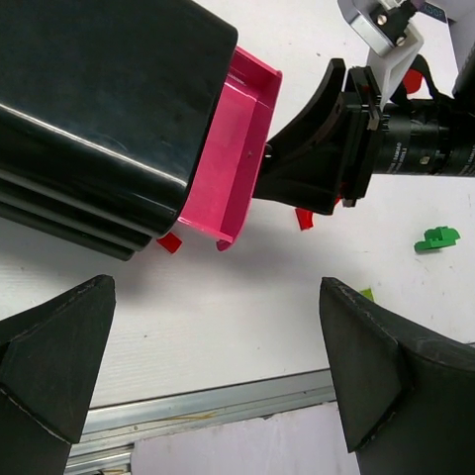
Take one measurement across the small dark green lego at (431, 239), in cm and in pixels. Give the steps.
True size ~ 7.3 cm
Endpoints: (416, 243), (459, 233)
Size in pixels = sqrt((459 - 416)**2 + (243 - 233)**2) = 44 px
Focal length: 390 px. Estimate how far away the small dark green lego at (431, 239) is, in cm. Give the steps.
Distance = focal length * true size / size in pixels = 390 * 7.3 / 44 = 64.7 cm
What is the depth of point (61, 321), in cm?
10.5
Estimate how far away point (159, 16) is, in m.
0.28
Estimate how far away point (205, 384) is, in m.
0.43
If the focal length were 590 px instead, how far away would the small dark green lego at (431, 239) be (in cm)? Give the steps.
Distance = focal length * true size / size in pixels = 590 * 7.3 / 44 = 97.9 cm
